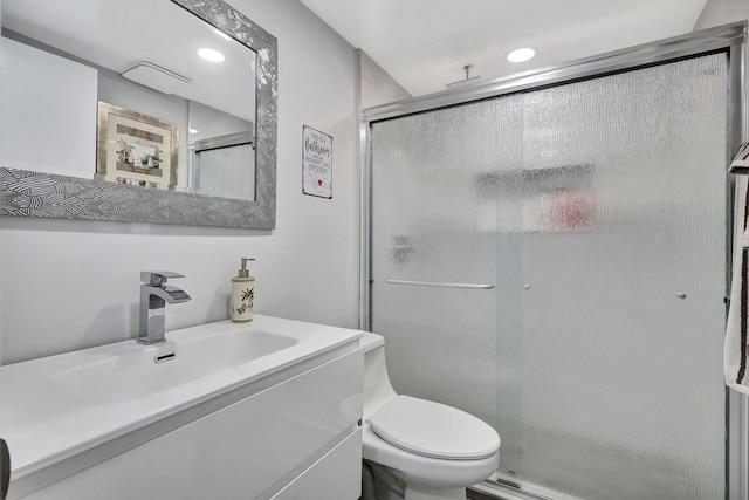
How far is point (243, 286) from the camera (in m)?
1.145
